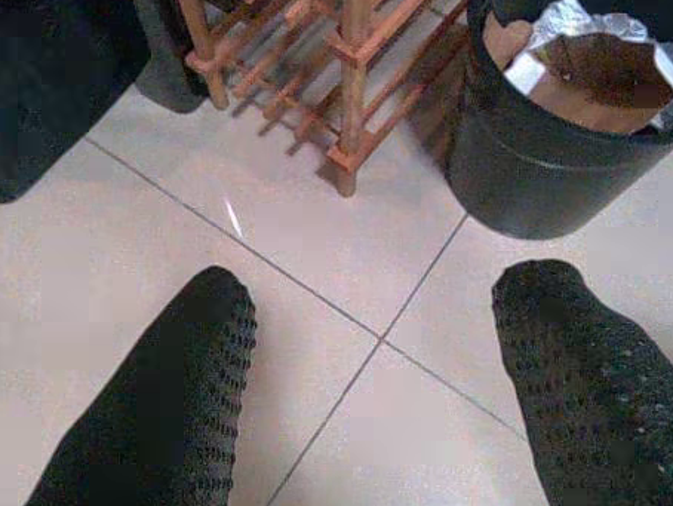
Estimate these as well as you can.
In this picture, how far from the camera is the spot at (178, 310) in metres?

about 0.088 meters

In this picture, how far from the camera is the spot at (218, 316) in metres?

about 0.086 meters

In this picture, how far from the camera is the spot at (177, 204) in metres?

about 0.779 meters

